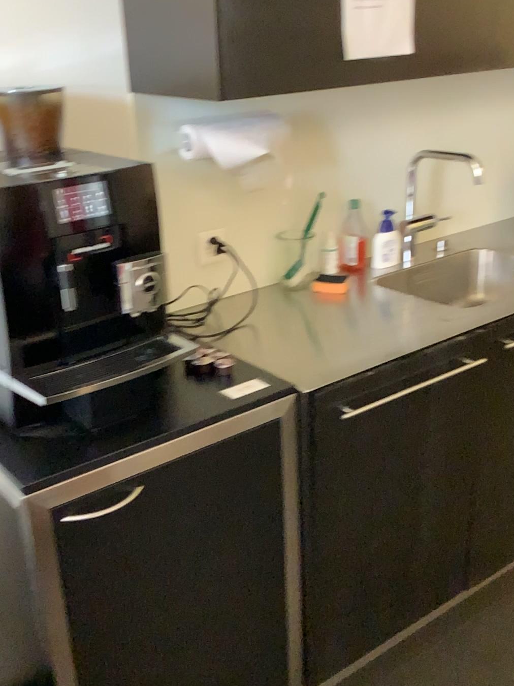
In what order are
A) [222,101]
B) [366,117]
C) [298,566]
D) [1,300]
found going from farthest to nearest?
[366,117], [222,101], [298,566], [1,300]

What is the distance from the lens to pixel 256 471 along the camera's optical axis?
1.63m

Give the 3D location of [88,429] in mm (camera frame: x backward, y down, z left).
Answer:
(-1471, 158, 307)

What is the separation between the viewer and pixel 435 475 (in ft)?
6.53

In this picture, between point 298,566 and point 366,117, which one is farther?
point 366,117

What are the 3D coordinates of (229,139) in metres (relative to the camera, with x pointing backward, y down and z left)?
(-1.89, -0.47, 0.06)

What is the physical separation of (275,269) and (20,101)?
3.10 feet

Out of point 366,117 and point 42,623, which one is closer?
point 42,623

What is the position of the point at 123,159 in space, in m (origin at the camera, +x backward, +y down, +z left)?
(-1.83, -0.41, 0.30)

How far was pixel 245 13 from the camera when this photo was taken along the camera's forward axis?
1590mm

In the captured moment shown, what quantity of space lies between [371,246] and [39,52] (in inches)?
44.0

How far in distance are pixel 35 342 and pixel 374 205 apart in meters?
1.37

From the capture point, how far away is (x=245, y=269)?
2231 mm

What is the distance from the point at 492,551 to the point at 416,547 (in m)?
0.39

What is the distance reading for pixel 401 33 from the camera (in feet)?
6.10

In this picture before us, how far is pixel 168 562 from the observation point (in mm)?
1546

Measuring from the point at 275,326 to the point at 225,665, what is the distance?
793 mm

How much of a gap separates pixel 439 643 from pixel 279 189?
1.31 m

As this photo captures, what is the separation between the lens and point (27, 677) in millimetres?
1652

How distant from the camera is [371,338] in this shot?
185 cm

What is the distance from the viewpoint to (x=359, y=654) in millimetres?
2081

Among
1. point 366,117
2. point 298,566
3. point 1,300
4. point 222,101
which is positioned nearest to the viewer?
point 1,300

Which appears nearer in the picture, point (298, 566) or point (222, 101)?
point (298, 566)
